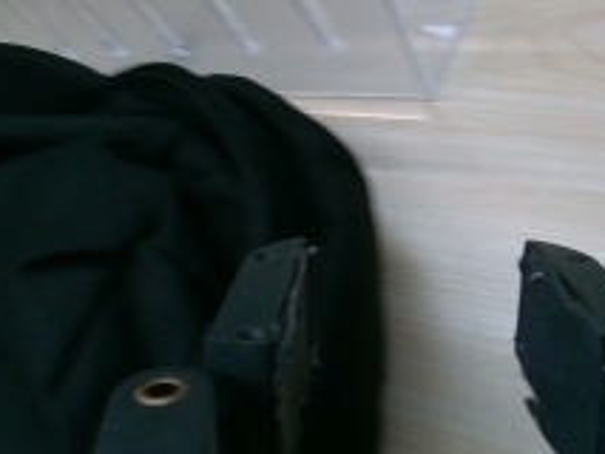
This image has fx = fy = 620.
Is point 154,404 farther from the camera than point 274,55? (yes/no)
no
I'd like the distance from the camera to point 532,38. [metres]
0.224 m
For point 435,401 and point 583,418, which is farther from the camera?
point 435,401
I'm trying to figure out if point 203,392 or point 507,265 is closer to the camera. Which?
point 203,392
What's the length of the vector from point 532,38 to point 507,265 (metres)?
0.096 m
Find the distance between point 435,401 and point 203,392. [metres]
0.113 m
